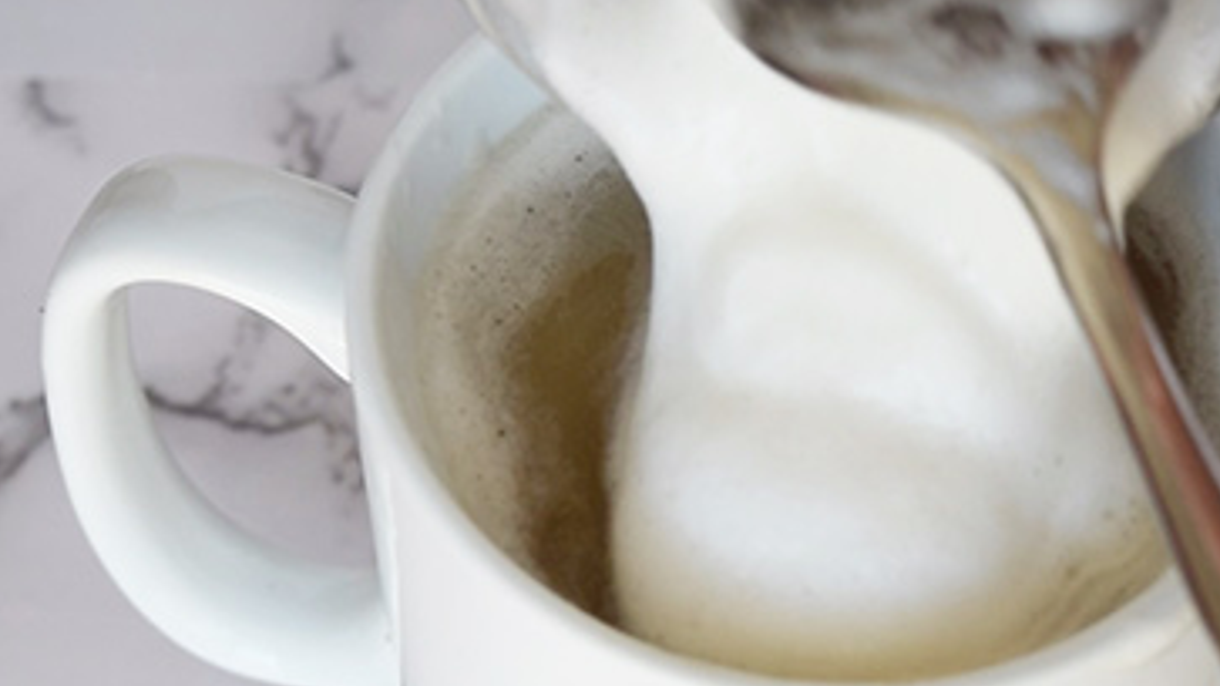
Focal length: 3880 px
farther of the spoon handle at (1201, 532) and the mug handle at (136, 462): mug handle
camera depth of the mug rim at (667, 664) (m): 0.319
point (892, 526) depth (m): 0.337
